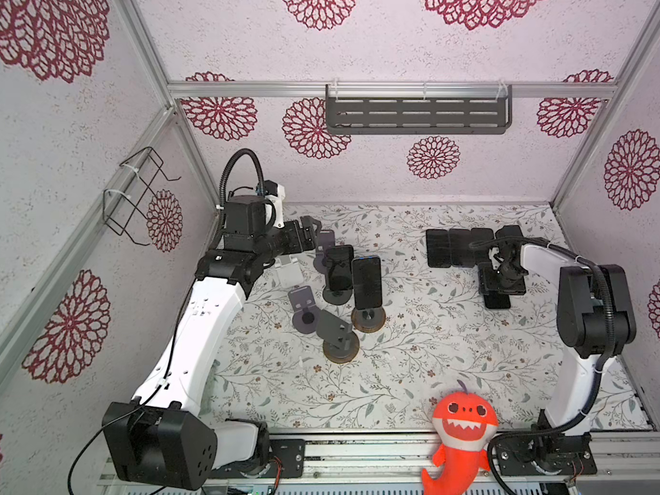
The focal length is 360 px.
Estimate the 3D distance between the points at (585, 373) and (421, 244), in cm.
61.8
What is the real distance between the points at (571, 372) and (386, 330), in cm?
45.7
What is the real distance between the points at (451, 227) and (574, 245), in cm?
41.7
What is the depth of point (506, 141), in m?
1.10
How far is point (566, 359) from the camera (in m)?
0.60
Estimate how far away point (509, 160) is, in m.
1.16
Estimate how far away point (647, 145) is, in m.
0.89
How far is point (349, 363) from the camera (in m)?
0.89
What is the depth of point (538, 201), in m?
1.28
